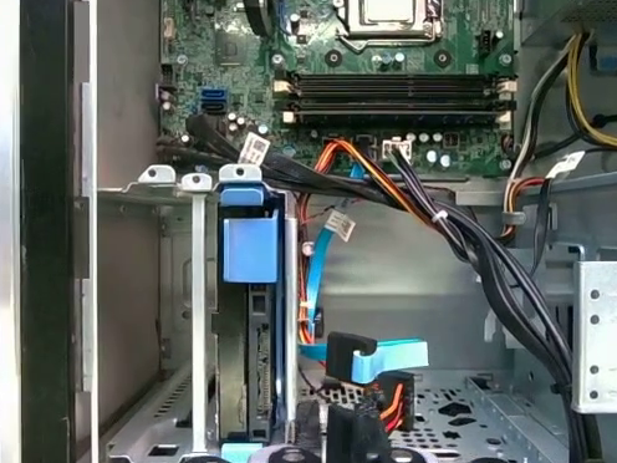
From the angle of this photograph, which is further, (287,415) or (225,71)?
(225,71)

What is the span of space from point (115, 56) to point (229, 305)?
153mm

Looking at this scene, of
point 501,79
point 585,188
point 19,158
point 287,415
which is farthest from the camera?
point 501,79

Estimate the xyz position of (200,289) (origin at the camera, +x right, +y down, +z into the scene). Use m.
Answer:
(-0.044, 0.024, 0.203)

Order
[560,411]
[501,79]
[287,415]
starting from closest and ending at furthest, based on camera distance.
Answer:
[287,415], [560,411], [501,79]

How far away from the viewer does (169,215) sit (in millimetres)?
354

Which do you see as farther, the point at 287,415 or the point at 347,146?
the point at 347,146

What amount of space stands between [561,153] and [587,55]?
0.073 meters

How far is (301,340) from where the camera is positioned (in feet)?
0.877

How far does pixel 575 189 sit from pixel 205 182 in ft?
0.627

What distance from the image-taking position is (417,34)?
0.335 metres

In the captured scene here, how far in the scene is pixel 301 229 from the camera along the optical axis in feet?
0.923

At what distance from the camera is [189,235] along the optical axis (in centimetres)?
35.5

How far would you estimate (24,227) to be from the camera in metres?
0.184

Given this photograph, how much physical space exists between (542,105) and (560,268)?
4.52 inches

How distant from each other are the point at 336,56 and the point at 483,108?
10.6 cm

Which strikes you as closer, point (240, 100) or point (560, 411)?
point (560, 411)

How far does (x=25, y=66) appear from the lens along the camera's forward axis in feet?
0.599

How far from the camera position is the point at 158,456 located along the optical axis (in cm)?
20.7

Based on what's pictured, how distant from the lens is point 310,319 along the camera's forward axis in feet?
0.921

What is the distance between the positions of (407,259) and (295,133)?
12.0 cm

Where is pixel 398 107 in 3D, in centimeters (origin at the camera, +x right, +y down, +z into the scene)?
(6.0, -8.3, 32.9)

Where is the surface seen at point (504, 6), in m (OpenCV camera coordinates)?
(0.136, -0.156, 0.339)
